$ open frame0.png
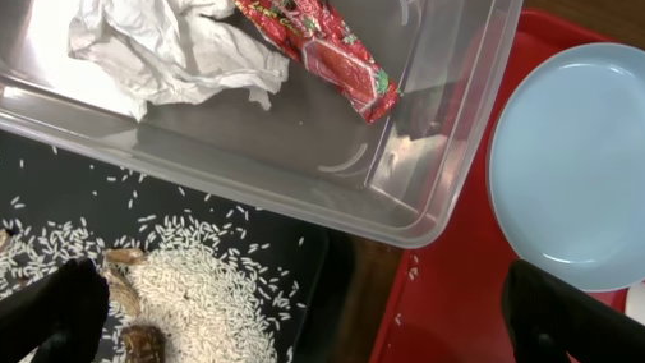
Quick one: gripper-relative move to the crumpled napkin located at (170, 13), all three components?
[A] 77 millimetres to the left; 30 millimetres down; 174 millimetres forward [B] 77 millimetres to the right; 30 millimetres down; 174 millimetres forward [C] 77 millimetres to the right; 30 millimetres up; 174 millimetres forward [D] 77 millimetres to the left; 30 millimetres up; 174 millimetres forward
[D]
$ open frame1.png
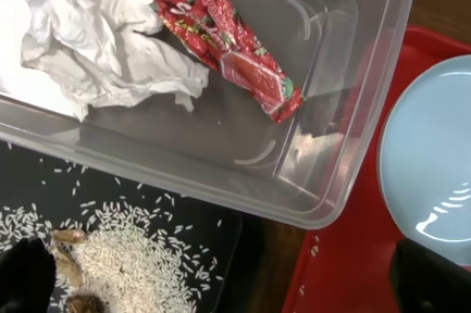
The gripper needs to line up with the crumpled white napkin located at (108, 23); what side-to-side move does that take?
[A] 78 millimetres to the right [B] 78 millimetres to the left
[B]
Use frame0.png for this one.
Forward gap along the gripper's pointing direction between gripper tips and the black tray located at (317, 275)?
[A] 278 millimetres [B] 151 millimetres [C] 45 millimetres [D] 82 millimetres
[B]
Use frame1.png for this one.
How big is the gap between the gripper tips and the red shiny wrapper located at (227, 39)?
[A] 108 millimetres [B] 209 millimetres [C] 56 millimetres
[B]
